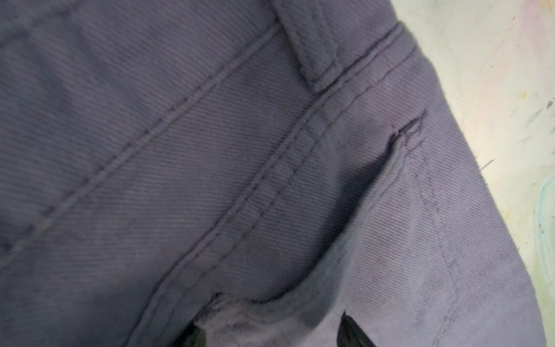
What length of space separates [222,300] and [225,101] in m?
0.071

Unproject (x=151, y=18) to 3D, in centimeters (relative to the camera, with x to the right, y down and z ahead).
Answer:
(-3.6, -4.2, 6.7)

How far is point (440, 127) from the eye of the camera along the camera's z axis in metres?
0.119

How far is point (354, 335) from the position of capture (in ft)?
0.250

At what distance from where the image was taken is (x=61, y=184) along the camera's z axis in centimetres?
6.5

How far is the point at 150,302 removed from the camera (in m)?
0.079

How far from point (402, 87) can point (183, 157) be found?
0.312 feet

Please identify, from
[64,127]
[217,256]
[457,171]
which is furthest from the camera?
[457,171]

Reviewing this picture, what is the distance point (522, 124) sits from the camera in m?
0.155

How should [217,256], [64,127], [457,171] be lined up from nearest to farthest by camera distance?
1. [64,127]
2. [217,256]
3. [457,171]

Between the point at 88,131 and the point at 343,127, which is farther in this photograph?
the point at 343,127

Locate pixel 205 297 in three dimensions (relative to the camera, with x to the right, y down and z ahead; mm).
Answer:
(-28, 45, 87)

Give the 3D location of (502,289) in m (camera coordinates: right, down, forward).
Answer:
(0.159, 0.077, 0.159)

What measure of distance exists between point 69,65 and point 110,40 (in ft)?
0.041

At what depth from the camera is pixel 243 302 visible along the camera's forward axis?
0.091 meters

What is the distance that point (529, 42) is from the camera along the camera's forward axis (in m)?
0.145

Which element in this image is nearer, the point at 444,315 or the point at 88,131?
the point at 88,131

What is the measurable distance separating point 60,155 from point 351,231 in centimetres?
10.5

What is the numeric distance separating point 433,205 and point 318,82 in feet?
0.299

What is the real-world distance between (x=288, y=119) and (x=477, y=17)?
125 millimetres

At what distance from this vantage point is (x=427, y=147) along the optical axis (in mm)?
115

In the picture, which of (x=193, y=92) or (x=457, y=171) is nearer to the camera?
(x=193, y=92)

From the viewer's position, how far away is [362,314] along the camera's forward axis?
117 mm
